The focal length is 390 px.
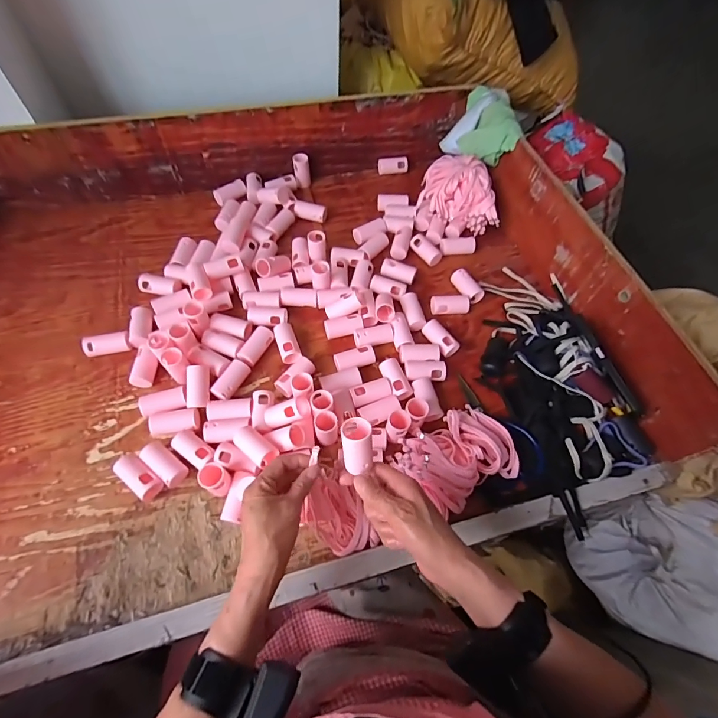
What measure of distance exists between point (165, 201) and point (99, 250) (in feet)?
0.577

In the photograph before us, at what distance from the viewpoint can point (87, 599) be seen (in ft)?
1.528

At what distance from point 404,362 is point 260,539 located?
0.345 metres

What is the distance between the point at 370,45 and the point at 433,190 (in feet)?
1.780

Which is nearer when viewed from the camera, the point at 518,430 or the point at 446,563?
the point at 446,563

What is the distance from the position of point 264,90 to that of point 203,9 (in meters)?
0.151

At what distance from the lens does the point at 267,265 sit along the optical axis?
67.6 centimetres

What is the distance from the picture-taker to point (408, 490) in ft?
1.266

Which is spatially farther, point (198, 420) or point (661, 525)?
point (661, 525)

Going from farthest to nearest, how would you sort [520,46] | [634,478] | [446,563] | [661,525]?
[520,46] > [661,525] > [634,478] > [446,563]

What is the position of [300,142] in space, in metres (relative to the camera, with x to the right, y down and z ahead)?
(-0.122, -0.450, 0.806)

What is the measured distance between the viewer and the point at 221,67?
2.467 feet

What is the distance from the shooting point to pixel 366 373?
25.18 inches

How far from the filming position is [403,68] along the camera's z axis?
40.05 inches

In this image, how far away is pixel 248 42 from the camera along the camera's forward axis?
73.6 centimetres

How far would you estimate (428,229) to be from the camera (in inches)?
30.58

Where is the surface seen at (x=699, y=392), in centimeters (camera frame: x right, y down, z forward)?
(42.8, 4.2, 48.7)

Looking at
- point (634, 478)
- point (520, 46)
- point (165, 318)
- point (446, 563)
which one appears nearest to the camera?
point (446, 563)

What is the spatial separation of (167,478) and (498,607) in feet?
1.366

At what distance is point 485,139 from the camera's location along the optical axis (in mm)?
769

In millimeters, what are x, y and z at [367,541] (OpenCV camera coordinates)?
(11, 229, 485)

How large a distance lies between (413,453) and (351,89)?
0.970 m

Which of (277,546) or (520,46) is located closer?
(277,546)
